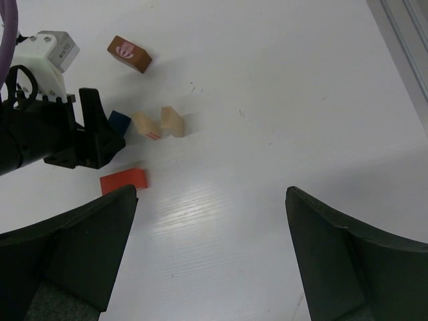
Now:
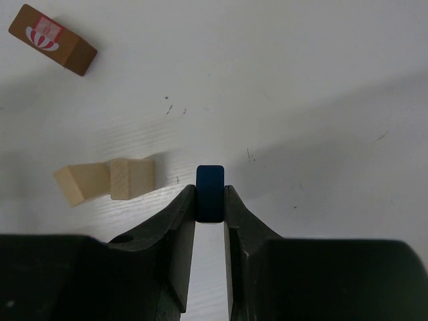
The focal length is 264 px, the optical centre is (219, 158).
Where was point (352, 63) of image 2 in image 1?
[303, 57]
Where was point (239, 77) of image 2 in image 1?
[234, 69]
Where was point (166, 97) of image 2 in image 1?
[191, 83]
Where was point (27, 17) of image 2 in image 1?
[117, 41]
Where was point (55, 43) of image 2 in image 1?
[131, 54]
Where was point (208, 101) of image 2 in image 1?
[216, 84]
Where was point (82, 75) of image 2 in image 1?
[143, 72]
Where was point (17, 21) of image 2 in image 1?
[112, 44]
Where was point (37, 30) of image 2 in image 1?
[122, 48]
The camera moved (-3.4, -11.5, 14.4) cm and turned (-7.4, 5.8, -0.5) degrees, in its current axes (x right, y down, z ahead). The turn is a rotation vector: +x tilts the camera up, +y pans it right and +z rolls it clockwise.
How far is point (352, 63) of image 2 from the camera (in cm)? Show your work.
Match in image 1: (303, 57)
Lens distortion: small
With the camera's turn undone = (303, 57) rotated by (7.4, -5.8, 0.5) degrees = (279, 20)
Parallax in x = 279 - 352 = -73 px
Pixels from centre = 279 - 219 = 60 px
Depth = (focal length * move right - pixels from centre * move ahead) / parallax = (264 * (-3.4) - 60 * 14.4) / (-73) = (-897.6 - 864) / (-73) = -1761.6 / (-73) = 24.1 cm
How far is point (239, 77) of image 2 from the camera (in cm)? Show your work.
Match in image 1: (234, 69)
Lens distortion: small
With the camera's turn undone = (234, 69) rotated by (7.4, -5.8, 0.5) degrees = (208, 29)
Parallax in y = 29 - 77 = -48 px
Pixels from centre = 29 - 158 = -129 px
Depth = (focal length * move down - pixels from centre * move ahead) / parallax = (264 * (-11.5) - (-129) * 14.4) / (-48) = (-3036 - (-1857.6)) / (-48) = -1178.4 / (-48) = 24.6 cm
